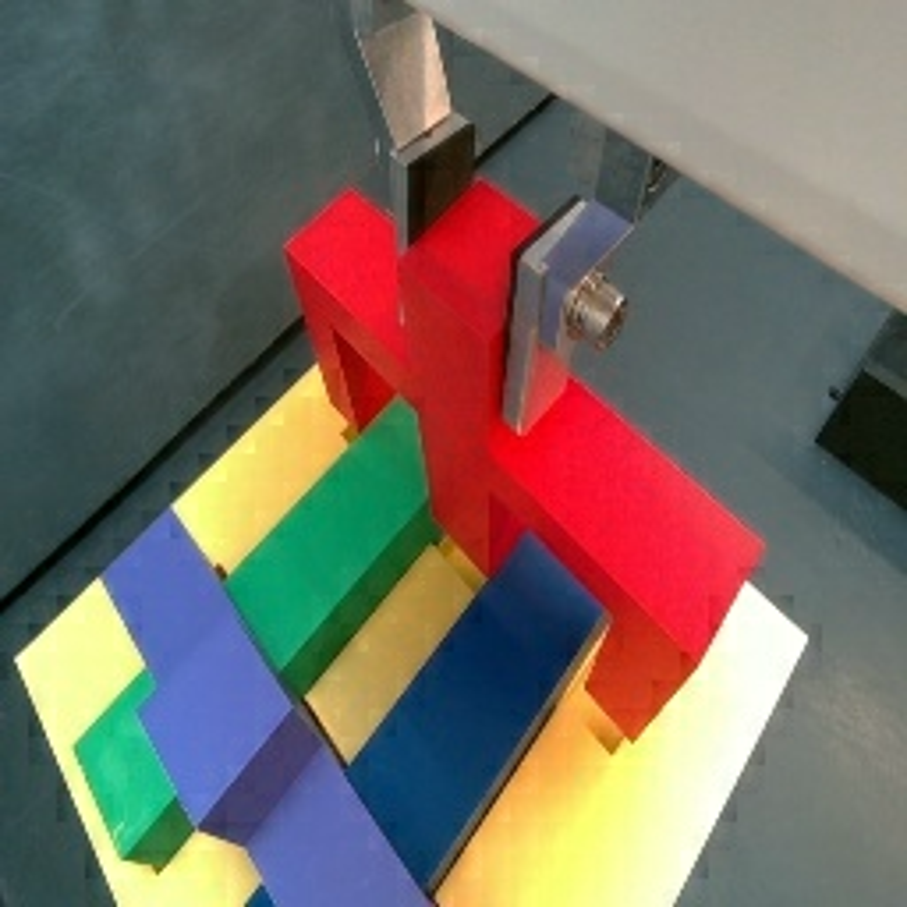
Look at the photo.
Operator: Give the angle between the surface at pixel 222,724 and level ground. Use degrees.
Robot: 5
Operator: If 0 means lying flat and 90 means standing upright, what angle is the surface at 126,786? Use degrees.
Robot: 2
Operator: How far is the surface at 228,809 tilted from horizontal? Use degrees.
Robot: 90
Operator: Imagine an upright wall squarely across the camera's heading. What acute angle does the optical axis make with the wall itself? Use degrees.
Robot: 34
